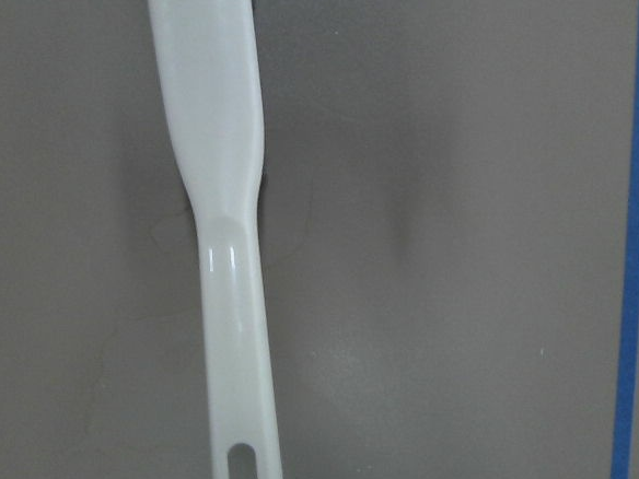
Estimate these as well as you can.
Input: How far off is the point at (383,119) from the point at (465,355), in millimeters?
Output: 130 millimeters
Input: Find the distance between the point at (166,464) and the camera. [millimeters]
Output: 266 millimeters
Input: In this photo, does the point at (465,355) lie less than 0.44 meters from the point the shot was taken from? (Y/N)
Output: Y
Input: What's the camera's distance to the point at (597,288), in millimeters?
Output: 267 millimeters
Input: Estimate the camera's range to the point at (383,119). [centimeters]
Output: 25.2 centimeters
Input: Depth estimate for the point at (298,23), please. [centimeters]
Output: 24.4 centimeters
